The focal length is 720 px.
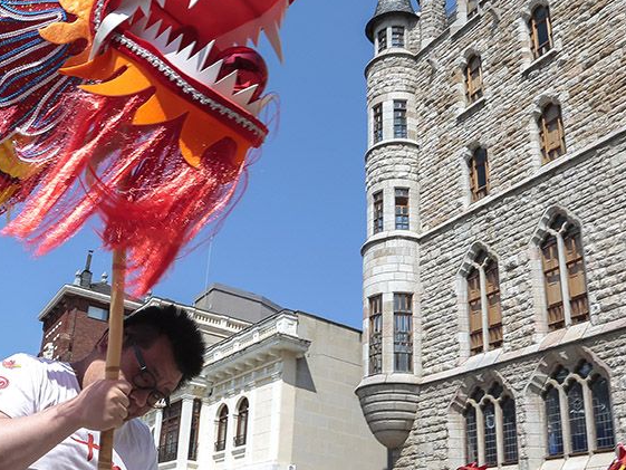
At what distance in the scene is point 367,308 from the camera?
19728 mm

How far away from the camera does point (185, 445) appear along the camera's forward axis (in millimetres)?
25035

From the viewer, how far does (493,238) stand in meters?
17.9

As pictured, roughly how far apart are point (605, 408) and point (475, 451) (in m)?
3.41

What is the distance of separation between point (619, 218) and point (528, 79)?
5068 millimetres

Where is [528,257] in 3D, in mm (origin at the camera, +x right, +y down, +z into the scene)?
(4914, 534, 16698)

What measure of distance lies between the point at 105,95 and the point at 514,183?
1665 centimetres

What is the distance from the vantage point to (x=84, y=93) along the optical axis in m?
2.08

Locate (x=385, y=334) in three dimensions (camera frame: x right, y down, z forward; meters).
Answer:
(1.90, 2.65, 18.99)

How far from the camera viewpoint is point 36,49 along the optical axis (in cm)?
236

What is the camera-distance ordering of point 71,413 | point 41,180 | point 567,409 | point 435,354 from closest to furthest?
point 71,413 → point 41,180 → point 567,409 → point 435,354

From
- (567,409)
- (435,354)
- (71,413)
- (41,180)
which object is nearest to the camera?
(71,413)

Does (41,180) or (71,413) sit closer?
(71,413)

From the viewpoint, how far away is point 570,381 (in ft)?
49.2

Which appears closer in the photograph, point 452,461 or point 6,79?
point 6,79

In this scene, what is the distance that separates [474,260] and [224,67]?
669 inches

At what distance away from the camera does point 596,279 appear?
594 inches

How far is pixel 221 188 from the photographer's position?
1.98 m

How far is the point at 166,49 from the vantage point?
2.00 meters

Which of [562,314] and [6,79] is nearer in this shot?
[6,79]

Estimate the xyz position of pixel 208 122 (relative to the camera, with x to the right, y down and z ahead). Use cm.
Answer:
(-28, -30, 193)

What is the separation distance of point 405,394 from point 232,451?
7.59 meters

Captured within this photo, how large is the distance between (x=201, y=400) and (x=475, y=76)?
1444 cm
